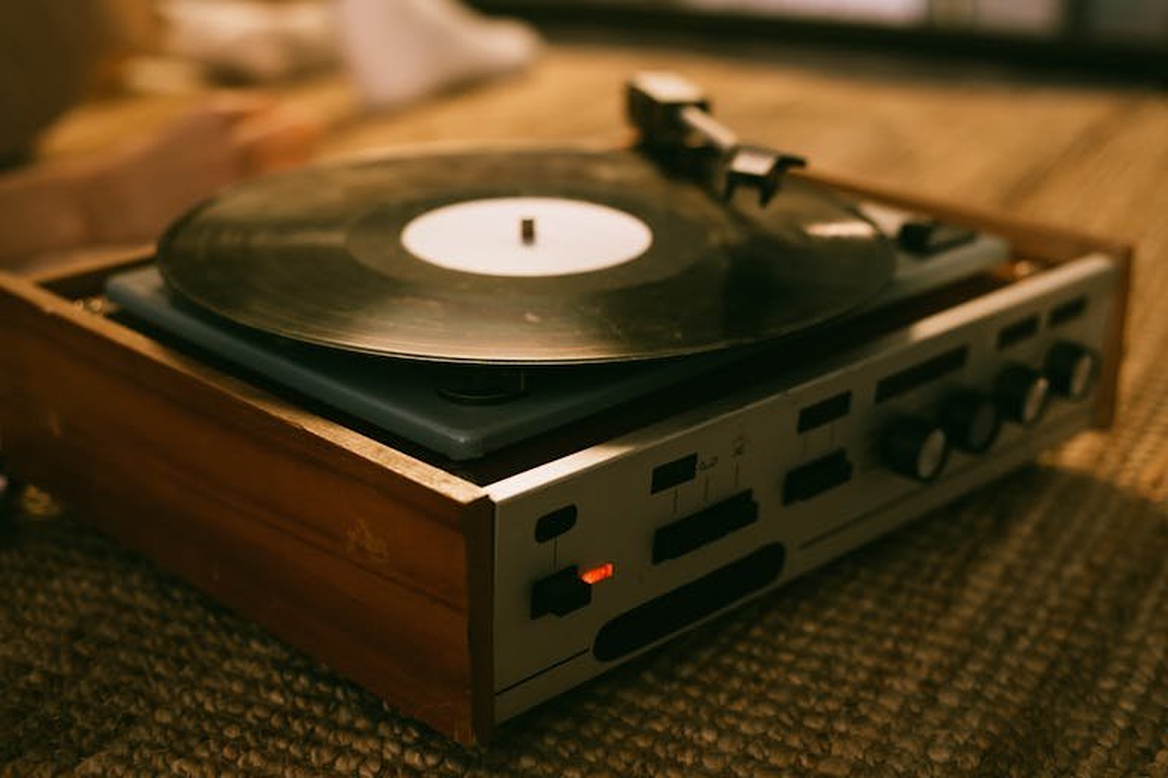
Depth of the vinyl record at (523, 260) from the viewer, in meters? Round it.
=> Maybe 0.81 m.
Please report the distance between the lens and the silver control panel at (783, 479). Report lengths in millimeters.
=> That's 765 mm.
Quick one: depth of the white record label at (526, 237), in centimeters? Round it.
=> About 82 cm from the camera.
